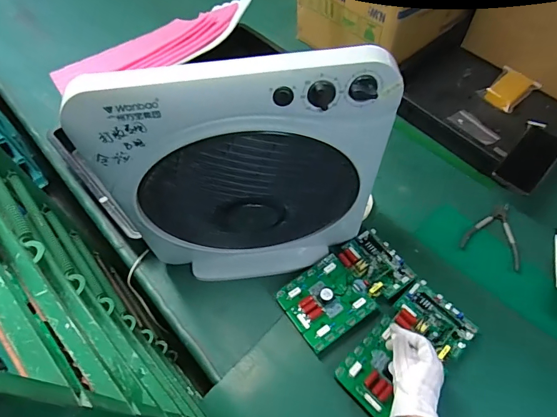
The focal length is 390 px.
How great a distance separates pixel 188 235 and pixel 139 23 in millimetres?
973

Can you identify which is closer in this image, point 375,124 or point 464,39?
point 375,124

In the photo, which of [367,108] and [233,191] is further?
[233,191]

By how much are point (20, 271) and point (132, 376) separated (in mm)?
201

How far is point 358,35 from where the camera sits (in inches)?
35.35

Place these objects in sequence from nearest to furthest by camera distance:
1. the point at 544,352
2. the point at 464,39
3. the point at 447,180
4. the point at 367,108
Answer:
the point at 367,108 → the point at 544,352 → the point at 447,180 → the point at 464,39

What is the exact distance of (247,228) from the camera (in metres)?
0.61

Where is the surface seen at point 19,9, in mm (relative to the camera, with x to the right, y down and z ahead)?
(-813, -627, 1227)

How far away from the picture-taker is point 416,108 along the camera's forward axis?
0.86 metres

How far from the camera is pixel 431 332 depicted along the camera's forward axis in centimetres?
62.7

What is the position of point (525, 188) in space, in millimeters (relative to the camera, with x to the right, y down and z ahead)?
(444, -35, 703)

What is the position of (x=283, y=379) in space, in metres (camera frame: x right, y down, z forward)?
(0.008, 0.281, 0.639)

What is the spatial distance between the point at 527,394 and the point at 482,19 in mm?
832

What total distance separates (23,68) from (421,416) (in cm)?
124.6

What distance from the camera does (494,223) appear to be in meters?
0.76

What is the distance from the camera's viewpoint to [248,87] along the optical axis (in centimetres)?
40.6

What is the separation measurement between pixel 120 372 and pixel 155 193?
247mm

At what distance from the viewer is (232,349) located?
67.2cm

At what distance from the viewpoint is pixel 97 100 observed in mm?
399

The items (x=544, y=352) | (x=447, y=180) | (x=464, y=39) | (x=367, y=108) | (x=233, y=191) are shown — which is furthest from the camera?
(x=464, y=39)

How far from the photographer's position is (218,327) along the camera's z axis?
2.277ft

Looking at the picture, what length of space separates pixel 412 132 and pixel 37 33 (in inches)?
44.77

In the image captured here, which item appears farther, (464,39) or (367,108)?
(464,39)
